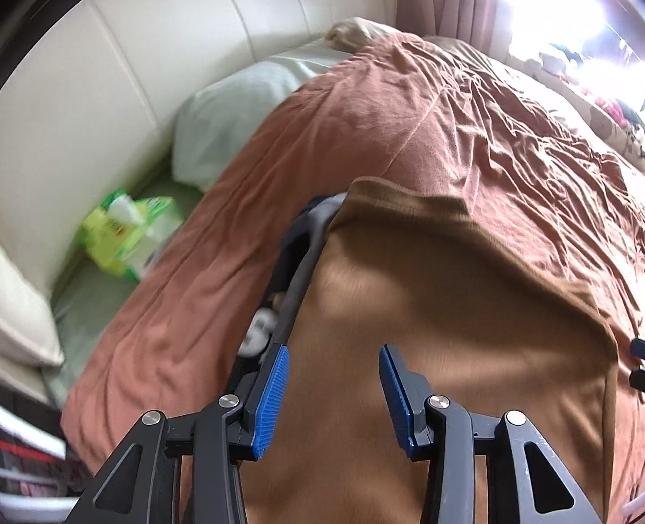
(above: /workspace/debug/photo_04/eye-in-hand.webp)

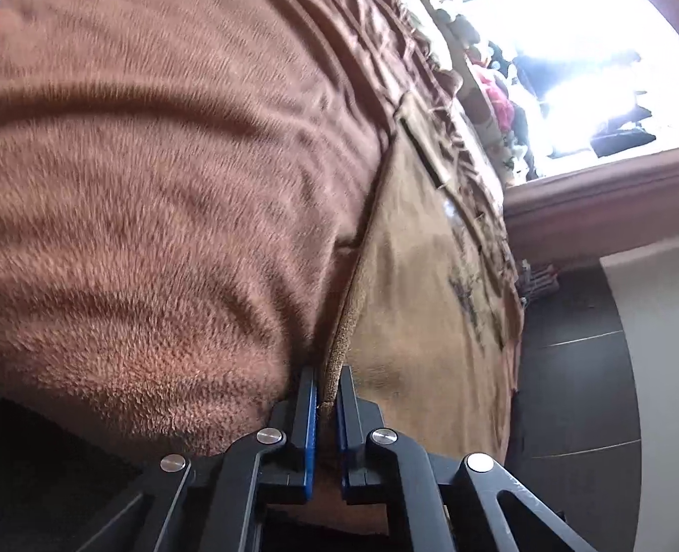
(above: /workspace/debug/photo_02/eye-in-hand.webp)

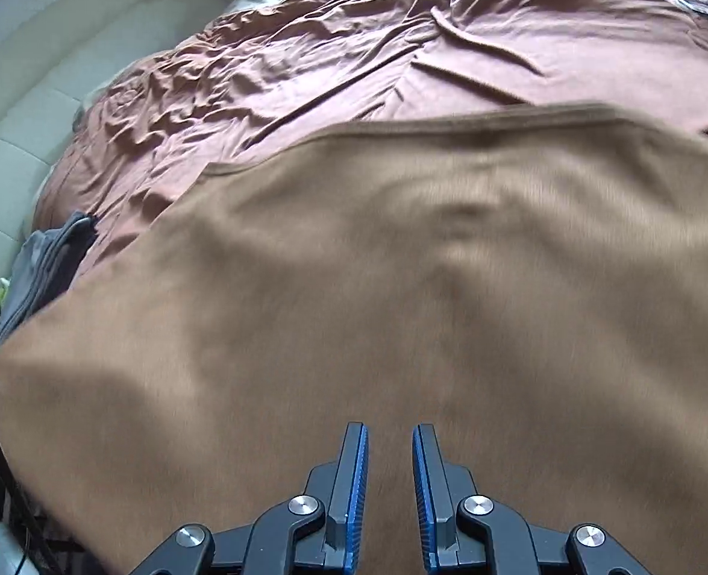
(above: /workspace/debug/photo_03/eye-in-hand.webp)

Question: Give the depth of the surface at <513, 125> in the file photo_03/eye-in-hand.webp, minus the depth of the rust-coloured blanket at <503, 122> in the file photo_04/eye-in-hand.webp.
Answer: -19.6 cm

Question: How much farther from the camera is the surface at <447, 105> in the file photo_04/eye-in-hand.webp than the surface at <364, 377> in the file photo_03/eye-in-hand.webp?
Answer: 13.9 cm

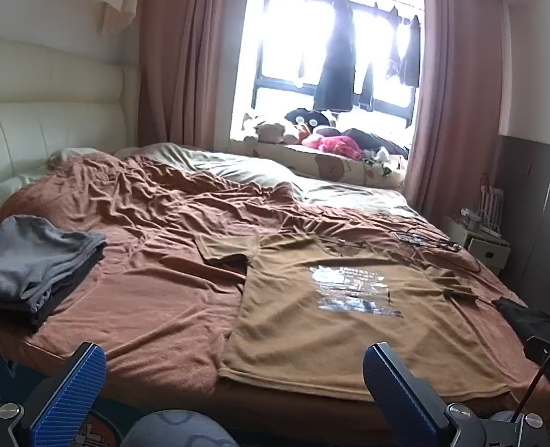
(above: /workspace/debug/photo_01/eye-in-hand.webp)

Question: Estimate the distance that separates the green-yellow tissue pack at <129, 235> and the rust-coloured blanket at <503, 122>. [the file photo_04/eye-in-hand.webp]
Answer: roughly 64.1 cm

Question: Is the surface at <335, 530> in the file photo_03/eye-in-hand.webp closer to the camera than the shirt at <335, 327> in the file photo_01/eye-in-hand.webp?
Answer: yes

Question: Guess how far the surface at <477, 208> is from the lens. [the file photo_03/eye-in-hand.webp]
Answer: roughly 18.2 cm

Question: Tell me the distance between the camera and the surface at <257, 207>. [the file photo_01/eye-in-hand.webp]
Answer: roughly 108.0 cm

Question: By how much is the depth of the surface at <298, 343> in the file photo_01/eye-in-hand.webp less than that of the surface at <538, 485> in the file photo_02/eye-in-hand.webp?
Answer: 64.2 cm

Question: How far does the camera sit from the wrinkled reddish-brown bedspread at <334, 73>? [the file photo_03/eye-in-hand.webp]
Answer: roughly 40.5 cm

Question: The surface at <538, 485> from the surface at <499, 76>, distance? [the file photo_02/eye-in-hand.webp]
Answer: roughly 234.9 cm

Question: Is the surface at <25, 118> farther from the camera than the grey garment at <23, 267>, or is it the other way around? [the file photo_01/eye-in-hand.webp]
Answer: the surface at <25, 118>

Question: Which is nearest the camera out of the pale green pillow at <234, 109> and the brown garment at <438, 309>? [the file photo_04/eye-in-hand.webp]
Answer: the brown garment

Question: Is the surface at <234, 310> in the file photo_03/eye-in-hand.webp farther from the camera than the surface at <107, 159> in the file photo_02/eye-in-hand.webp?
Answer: yes

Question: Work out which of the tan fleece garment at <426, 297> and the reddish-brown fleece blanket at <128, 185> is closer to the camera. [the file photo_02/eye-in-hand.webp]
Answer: the reddish-brown fleece blanket

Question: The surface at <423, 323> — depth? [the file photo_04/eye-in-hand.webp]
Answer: roughly 15.0 cm

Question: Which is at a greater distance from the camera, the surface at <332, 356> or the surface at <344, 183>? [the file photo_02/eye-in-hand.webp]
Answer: the surface at <344, 183>

